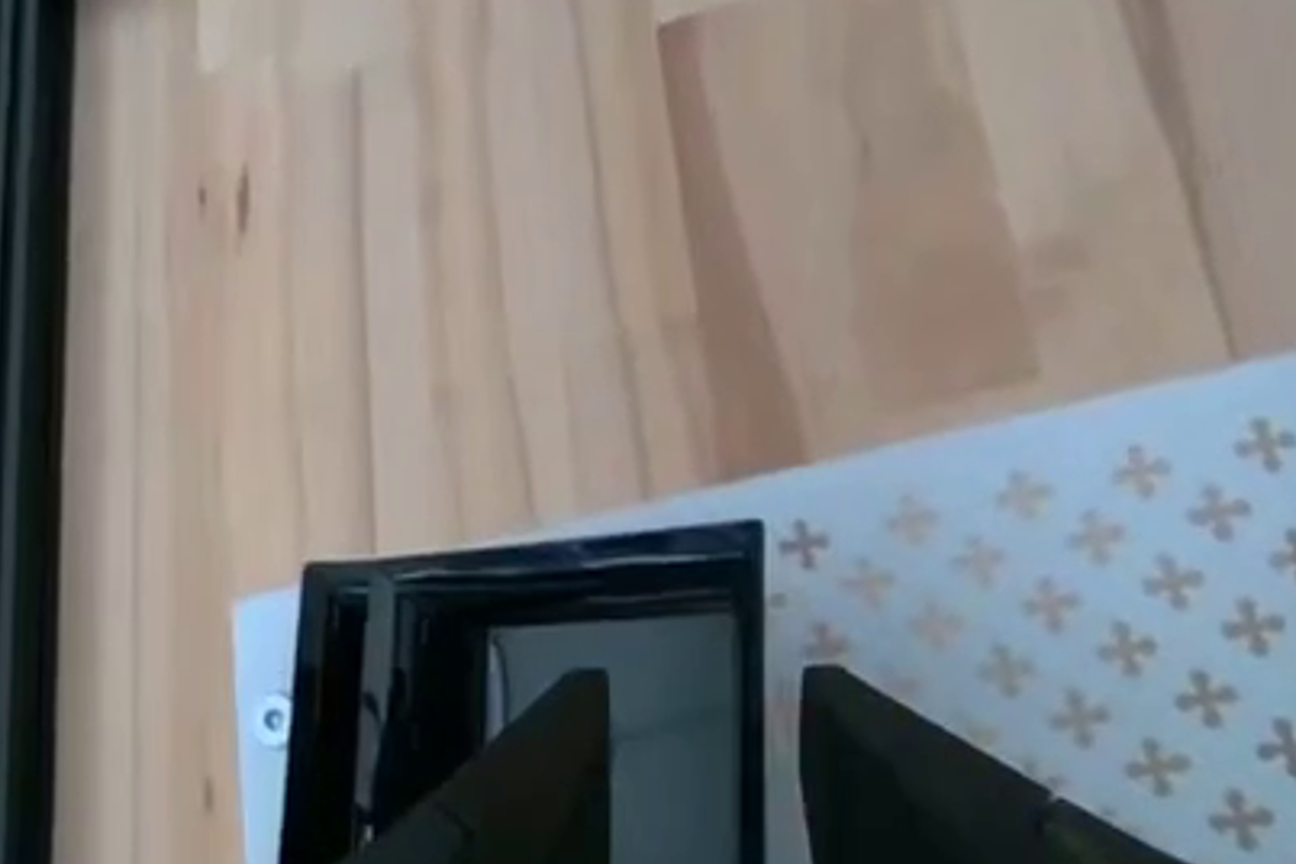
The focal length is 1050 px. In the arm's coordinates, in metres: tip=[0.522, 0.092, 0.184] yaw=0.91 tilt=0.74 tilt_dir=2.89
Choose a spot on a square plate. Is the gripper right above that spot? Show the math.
Square plate: pixel (678, 797)
Going straight down, the gripper lands at: (759, 746)
Offset right in the image ≈ -0.012 m
Offset up in the image ≈ -0.006 m
Image right, in the arm's axes = (cos(yaw), sin(yaw)) = (cos(0.91), sin(0.91)) = (0.614, 0.790)
Image up, in the arm's axes = (-sin(yaw), cos(yaw)) = (-0.790, 0.614)
Move = offset right × image right + offset up × image up = -0.012 × (0.614, 0.790) + (-0.006) × (-0.790, 0.614) = (-0.003, -0.013) m
New position = tip + move = (0.522, 0.092) + (-0.003, -0.013) = (0.519, 0.079) m
Distance to move = √((-0.003)² + (-0.013)²) = 0.013 m
Lined up (within 0.02 m)? 0.013 < 0.02, so yes
